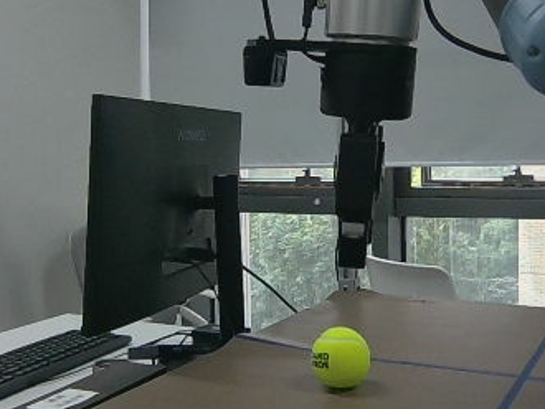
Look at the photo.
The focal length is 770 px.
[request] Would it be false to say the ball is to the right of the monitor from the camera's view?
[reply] no
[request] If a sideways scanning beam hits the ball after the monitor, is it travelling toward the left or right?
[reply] right
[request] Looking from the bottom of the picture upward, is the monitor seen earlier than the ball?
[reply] no
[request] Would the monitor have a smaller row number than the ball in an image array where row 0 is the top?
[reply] yes
